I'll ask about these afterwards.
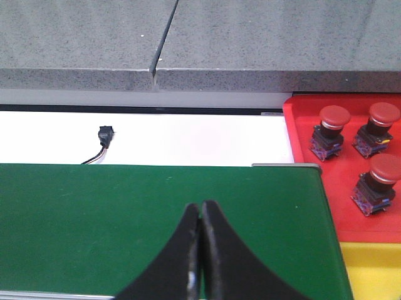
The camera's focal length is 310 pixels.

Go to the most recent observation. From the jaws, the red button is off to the right as seen in the photo.
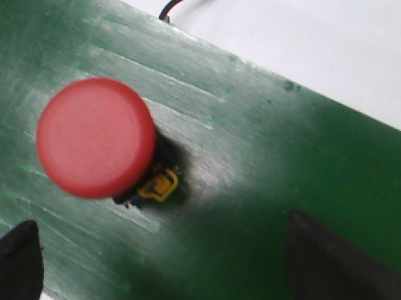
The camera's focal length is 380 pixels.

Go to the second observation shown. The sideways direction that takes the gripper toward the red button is left.
